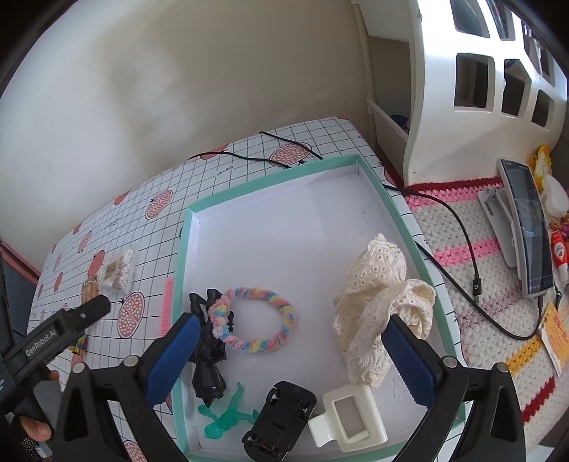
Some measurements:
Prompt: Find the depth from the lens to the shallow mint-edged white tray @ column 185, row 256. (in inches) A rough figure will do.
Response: ~9in

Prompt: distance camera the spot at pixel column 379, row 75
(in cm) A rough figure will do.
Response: ~32cm

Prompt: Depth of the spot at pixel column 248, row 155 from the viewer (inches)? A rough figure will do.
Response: ~14in

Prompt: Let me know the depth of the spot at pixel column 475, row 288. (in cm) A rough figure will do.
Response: ~16cm

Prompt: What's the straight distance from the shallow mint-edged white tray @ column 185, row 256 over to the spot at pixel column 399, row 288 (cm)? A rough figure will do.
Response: ~22cm

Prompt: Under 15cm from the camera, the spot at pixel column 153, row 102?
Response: no

